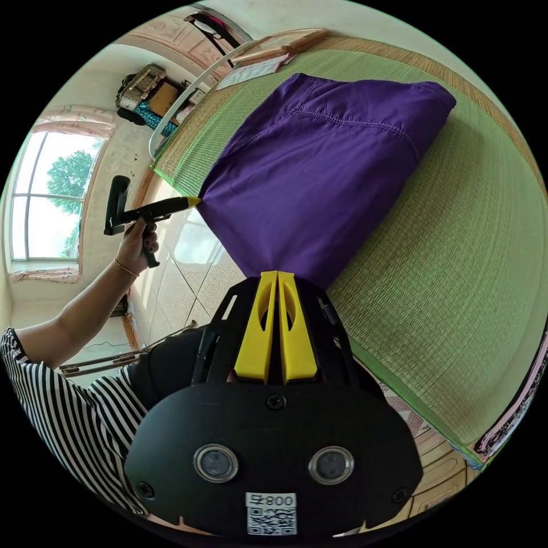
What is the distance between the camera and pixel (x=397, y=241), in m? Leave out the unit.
0.160

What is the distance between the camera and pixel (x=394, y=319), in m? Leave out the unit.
0.160

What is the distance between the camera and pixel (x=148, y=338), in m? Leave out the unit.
1.728

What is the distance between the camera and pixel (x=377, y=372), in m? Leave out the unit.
0.164

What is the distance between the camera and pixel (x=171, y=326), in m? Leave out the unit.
1.359

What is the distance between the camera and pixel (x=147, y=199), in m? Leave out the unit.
1.887

